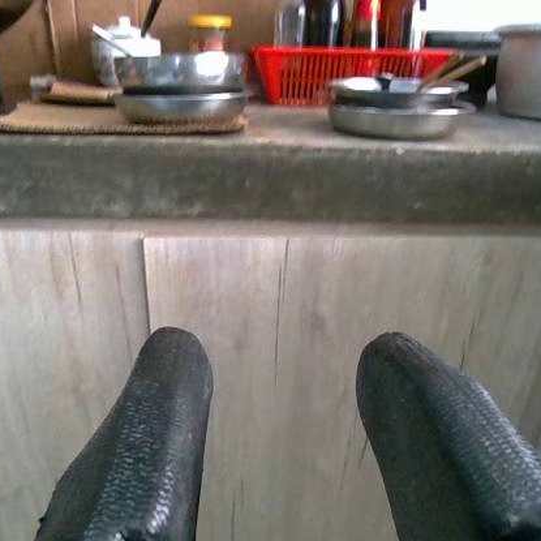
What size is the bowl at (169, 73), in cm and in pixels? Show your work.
Actual span ≈ 13.7 cm
Edges: (118, 76), (244, 71)
Span in the image = sqrt((244 - 118)^2 + (76 - 71)^2) = 126 px
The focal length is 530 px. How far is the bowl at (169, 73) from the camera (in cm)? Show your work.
Distance from the camera = focal length * actual span / span in the image = 530 * 13.7 / 126 = 57.6 cm
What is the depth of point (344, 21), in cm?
84.0
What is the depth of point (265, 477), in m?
0.72
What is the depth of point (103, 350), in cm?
62.5
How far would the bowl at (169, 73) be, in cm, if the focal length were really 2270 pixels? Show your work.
Distance from the camera = focal length * actual span / span in the image = 2270 * 13.7 / 126 = 246.8 cm
